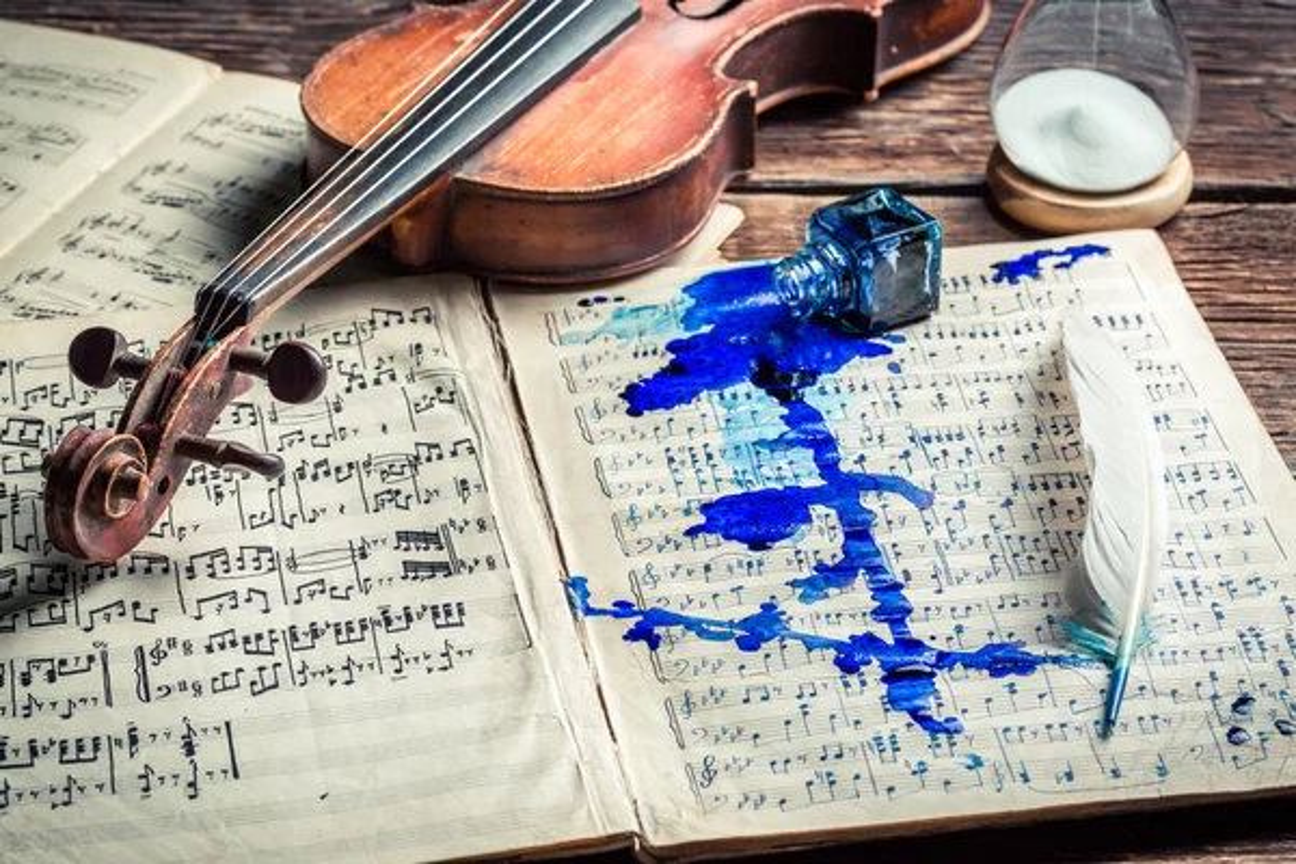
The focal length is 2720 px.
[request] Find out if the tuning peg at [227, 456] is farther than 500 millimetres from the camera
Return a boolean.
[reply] True
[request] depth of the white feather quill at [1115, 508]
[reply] Approx. 1002 millimetres
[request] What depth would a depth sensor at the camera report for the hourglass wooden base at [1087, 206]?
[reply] Approx. 1145 millimetres
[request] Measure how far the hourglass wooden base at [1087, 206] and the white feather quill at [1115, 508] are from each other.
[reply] Approx. 189 millimetres
